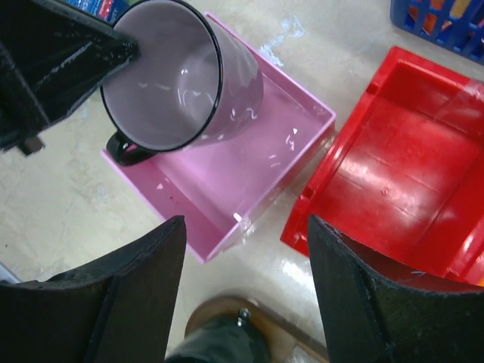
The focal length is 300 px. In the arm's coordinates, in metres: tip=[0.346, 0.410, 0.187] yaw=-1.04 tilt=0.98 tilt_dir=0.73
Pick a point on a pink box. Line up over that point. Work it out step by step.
Pink box: pixel (221, 184)
Spot straight below the gripper: (293, 215)
Offset right in the picture ≈ -0.079 m
Offset up in the picture ≈ 0.034 m
Picture right, in the arm's axes = (cos(yaw), sin(yaw)) = (cos(-1.04), sin(-1.04)) = (0.506, -0.862)
Picture up, in the arm's axes = (-sin(yaw), cos(yaw)) = (0.862, 0.506)
Move = offset right × picture right + offset up × picture up = -0.079 × (0.506, -0.862) + 0.034 × (0.862, 0.506) = (-0.011, 0.085) m
Target = tip + move = (0.346, 0.410) + (-0.011, 0.085) = (0.335, 0.495) m
Distance to move = √((-0.011)² + 0.085²) = 0.086 m
Already lined up (within 0.02 m)? 0.086 ≥ 0.02, so no
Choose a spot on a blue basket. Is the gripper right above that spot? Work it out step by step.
Blue basket: pixel (463, 37)
Spot straight below the gripper: (293, 215)
Offset right in the picture ≈ 0.145 m
Offset up in the picture ≈ 0.144 m
Picture right, in the arm's axes = (cos(yaw), sin(yaw)) = (cos(-1.04), sin(-1.04)) = (0.506, -0.862)
Picture up, in the arm's axes = (-sin(yaw), cos(yaw)) = (0.862, 0.506)
Move = offset right × picture right + offset up × picture up = 0.145 × (0.506, -0.862) + 0.144 × (0.862, 0.506) = (0.197, -0.052) m
Target = tip + move = (0.346, 0.410) + (0.197, -0.052) = (0.543, 0.358) m
Distance to move = √(0.197² + (-0.052)²) = 0.204 m
Lined up (within 0.02 m)? 0.204 ≥ 0.02, so no
